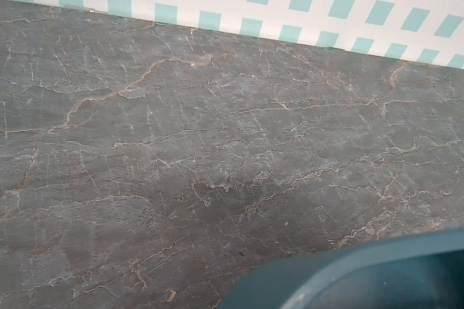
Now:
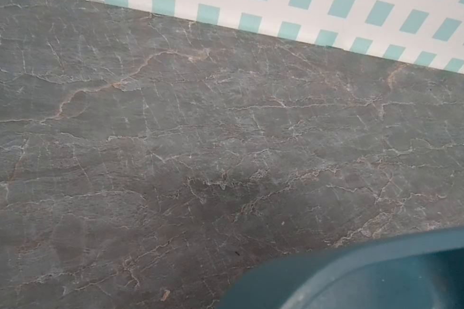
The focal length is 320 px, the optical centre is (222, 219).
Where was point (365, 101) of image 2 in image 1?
[367, 100]
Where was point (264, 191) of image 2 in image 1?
[267, 192]
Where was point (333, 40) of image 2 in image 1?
[334, 41]
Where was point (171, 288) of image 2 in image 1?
[176, 289]
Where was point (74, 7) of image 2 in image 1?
[79, 19]
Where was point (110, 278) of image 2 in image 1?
[117, 281]
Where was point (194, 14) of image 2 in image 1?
[196, 22]
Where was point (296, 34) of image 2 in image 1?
[297, 37]
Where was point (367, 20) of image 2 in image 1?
[368, 20]
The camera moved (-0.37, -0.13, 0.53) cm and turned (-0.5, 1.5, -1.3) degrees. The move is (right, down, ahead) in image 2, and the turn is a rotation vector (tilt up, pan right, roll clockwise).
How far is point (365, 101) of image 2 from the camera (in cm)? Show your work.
In image 1: (367, 100)
Lens distortion: small, but non-square pixels can throw off triangulation
Depth by eye ~ 41.5 cm
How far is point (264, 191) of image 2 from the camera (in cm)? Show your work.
In image 1: (267, 192)
Lens distortion: small
Without the rotation = (267, 192) rotated by (0.5, -1.5, 1.3) degrees = (259, 190)
Parallax in x = 259 - 264 = -5 px, too small to triangulate
Depth by eye ~ 30.5 cm
